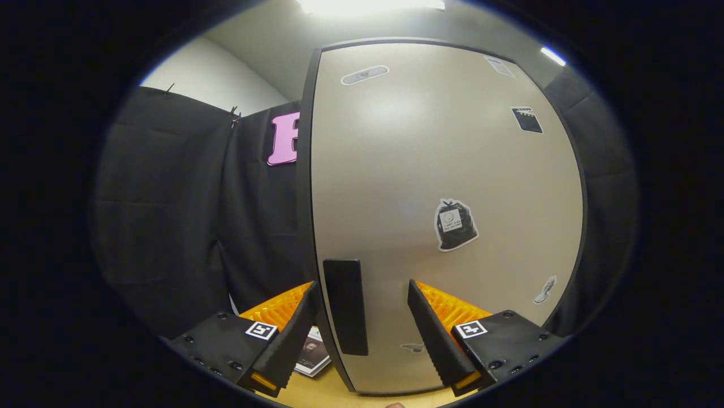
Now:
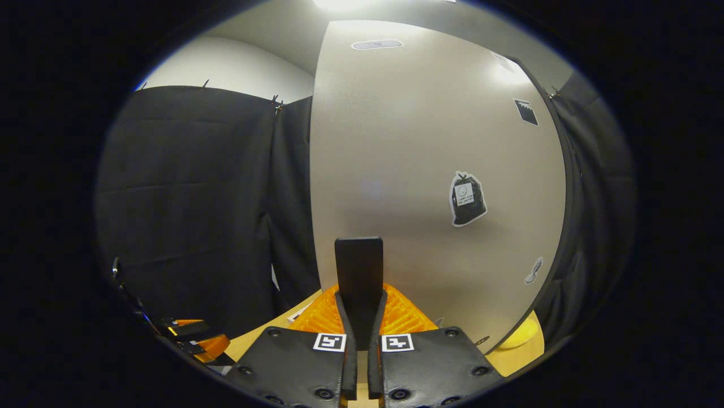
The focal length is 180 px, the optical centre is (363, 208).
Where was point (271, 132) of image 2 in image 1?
[224, 149]
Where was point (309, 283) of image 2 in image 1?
hidden
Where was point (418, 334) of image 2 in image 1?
on the gripper
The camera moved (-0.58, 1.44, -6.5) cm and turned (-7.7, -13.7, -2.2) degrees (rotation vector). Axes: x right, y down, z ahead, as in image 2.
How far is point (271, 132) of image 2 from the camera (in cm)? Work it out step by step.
Match in image 1: (224, 149)
Lens distortion: too large to triangulate
Depth: about 87.6 cm
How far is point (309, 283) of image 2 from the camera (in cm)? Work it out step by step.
Match in image 1: hidden, so can't triangulate
Depth: about 92.1 cm
